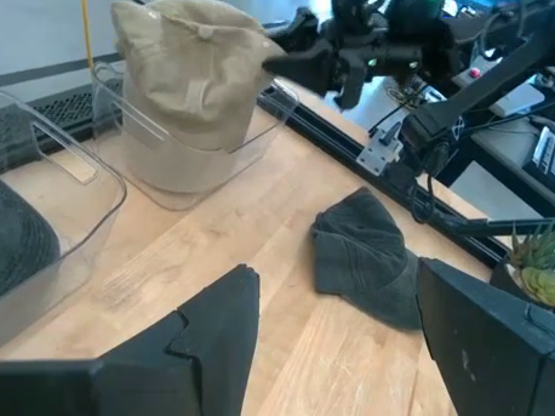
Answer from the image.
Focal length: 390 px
What distance is the hat @ (364, 258) from the robot's fingertips?
A) 1.893 metres
B) 0.865 metres
C) 0.395 metres
C
